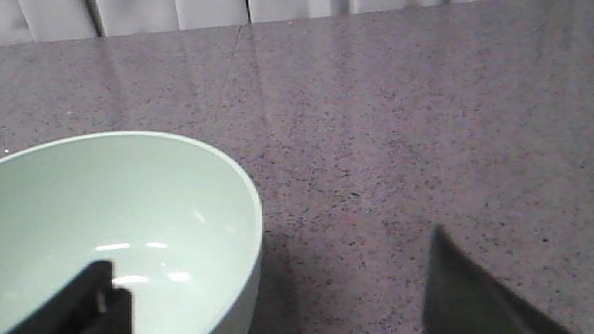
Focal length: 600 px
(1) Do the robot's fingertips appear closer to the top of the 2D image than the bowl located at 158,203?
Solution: No.
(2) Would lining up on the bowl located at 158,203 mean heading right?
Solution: No.
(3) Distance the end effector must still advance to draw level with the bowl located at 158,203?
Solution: 22.5 centimetres.
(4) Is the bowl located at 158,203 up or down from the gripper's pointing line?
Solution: Down.
